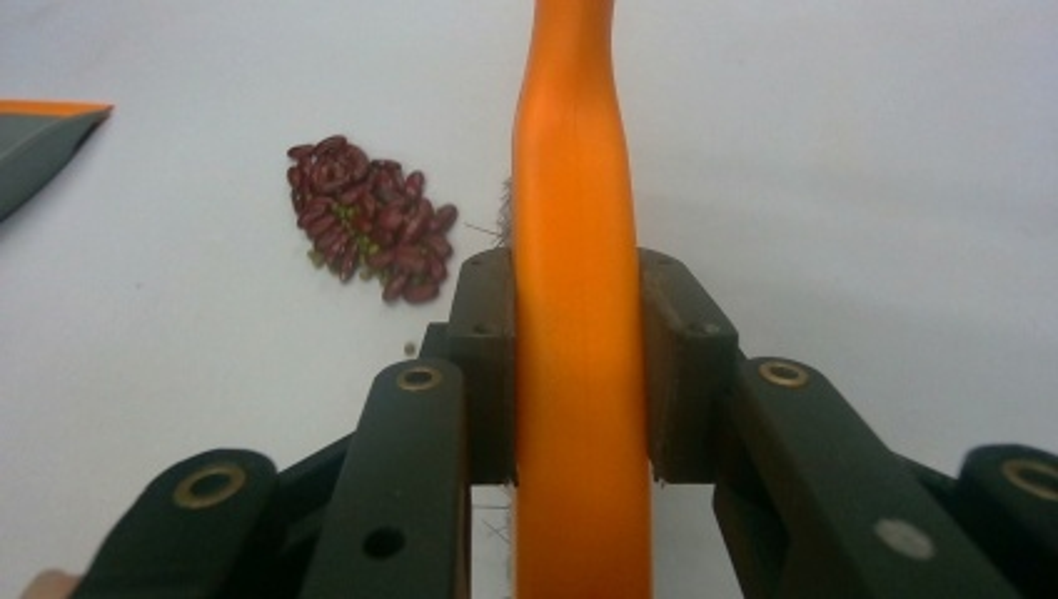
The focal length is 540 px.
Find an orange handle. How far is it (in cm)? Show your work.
Position in the image: (582, 505)
Opposite edges: (517, 299), (637, 299)
Size in pixels = 637 - 517 = 120 px
Real size ≈ 1.9 cm
Distance from the camera = focal length × real size / size in pixels = 540 × 1.9 / 120 = 8.6 cm
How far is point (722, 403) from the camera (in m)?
0.076
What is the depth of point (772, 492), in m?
0.060
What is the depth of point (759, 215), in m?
0.199
